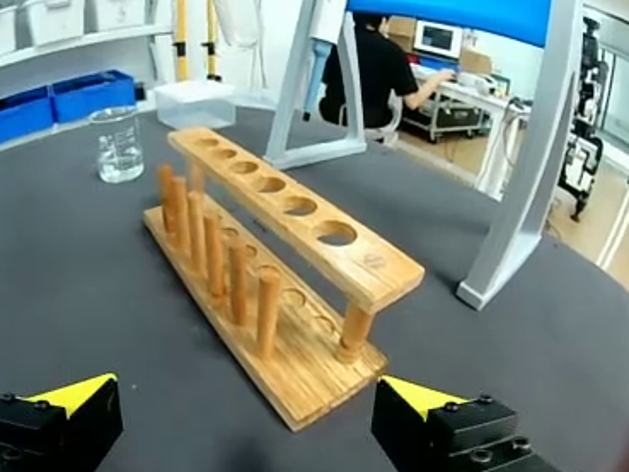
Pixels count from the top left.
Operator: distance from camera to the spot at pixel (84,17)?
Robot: The depth is 1.235 m.
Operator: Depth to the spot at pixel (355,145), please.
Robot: Around 0.510 m.
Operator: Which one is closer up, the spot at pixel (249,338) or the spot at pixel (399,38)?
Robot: The nearer one is the spot at pixel (249,338).
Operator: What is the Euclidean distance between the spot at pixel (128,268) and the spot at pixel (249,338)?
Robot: Around 0.130 m, point to point.
